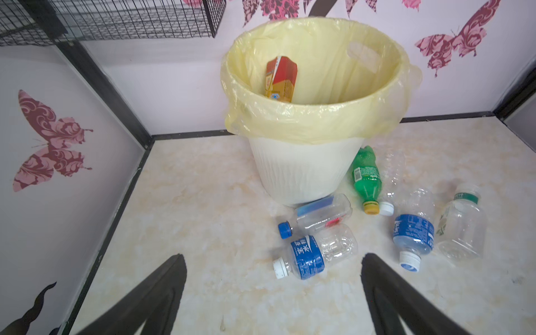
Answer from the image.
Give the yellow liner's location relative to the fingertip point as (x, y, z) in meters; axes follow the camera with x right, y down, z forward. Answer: 0.058, -0.090, 0.128
